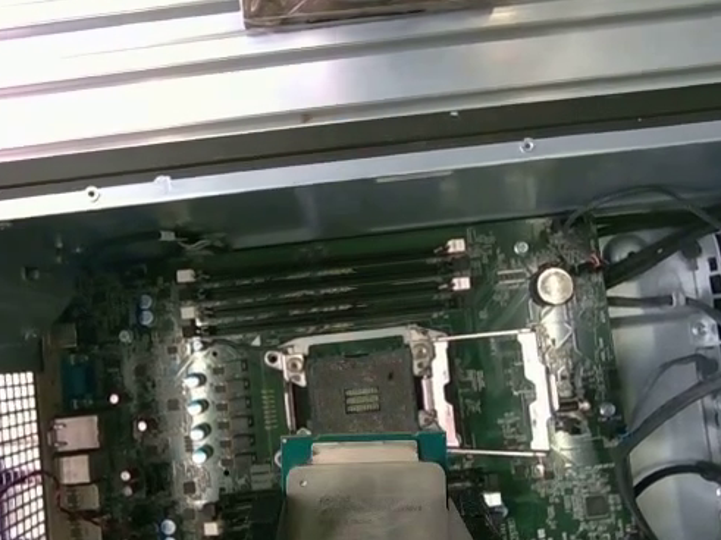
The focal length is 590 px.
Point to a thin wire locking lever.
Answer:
(502, 454)

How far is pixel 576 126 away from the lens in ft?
0.617

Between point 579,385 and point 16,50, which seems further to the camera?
point 16,50

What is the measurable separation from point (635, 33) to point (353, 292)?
240 mm

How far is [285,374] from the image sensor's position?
1.043 feet

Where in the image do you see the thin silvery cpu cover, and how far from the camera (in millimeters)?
(508, 382), 325 millimeters

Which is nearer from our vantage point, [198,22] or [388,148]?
[388,148]

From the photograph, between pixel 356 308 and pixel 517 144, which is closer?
pixel 517 144

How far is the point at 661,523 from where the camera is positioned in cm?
33.2

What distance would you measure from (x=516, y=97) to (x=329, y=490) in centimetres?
28.4

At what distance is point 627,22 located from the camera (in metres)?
0.373

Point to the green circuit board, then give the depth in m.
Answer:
(160,376), 0.319 m

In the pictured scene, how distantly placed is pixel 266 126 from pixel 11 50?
6.79 inches

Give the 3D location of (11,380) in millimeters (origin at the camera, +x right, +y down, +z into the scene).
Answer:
(-164, 52, 263)

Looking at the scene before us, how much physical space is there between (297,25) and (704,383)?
301 millimetres

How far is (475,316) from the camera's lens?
1.080ft

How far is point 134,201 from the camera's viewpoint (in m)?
0.182

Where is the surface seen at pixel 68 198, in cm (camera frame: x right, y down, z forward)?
(-9.3, -2.3, 18.1)

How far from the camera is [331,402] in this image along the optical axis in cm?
31.8

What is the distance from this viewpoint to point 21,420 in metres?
0.266
